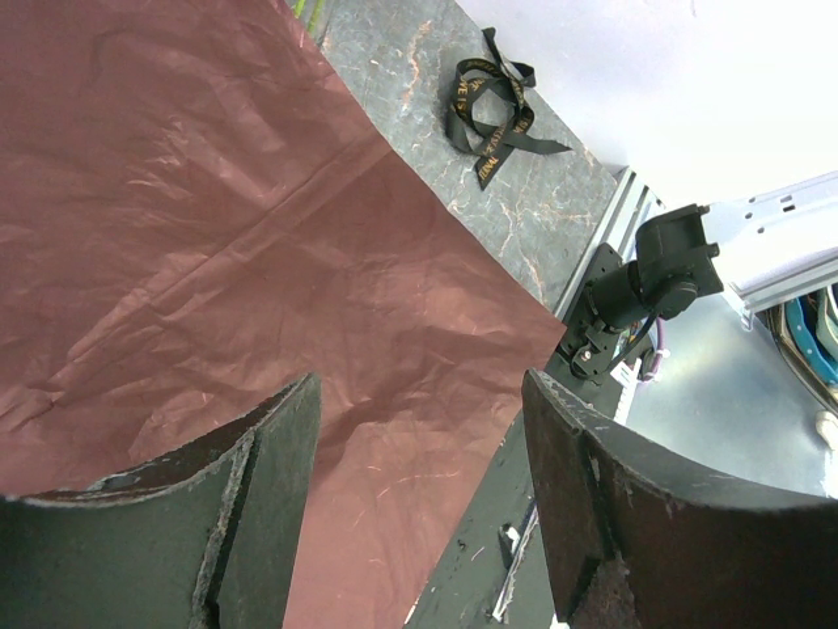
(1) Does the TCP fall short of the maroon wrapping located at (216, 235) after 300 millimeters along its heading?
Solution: No.
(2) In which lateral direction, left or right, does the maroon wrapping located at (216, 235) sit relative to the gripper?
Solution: left
